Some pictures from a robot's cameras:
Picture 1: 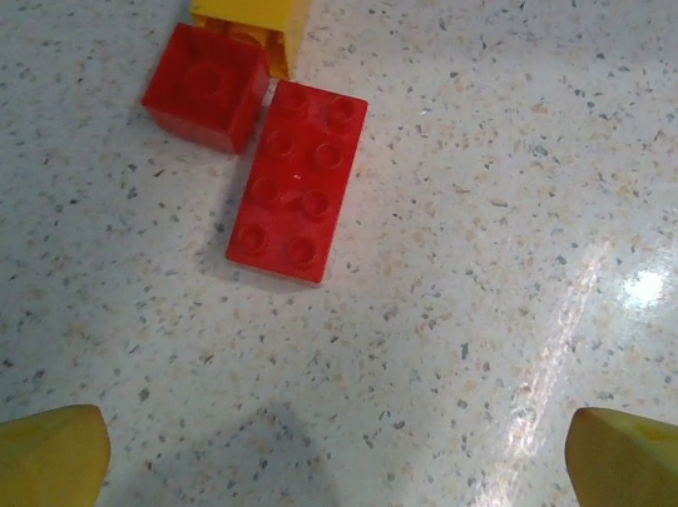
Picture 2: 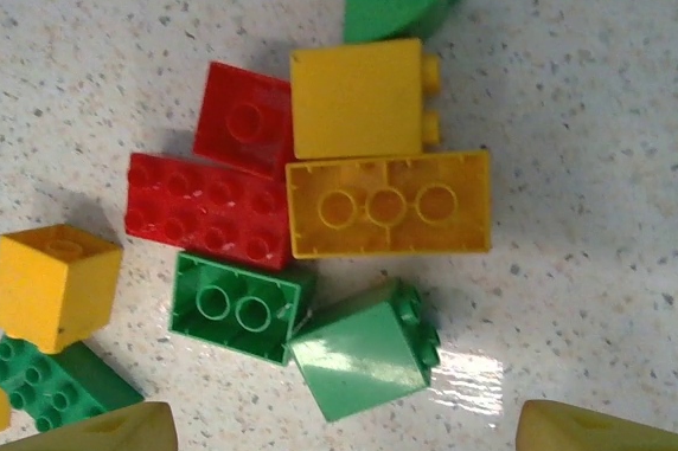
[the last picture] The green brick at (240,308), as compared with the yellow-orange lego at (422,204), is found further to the left in the image.
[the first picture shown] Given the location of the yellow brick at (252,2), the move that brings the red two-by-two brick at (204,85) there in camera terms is 16mm to the right, 25mm up and 5mm back.
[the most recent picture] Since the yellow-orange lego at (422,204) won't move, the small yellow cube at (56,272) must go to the right in the image to meet it.
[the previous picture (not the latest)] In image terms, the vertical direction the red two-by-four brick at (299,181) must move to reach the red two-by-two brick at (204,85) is up.
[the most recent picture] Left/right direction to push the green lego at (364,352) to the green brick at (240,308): left.
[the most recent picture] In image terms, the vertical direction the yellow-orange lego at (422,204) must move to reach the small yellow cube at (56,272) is down.
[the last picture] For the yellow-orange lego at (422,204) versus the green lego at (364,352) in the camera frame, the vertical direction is up.
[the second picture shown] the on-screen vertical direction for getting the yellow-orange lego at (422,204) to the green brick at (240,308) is down
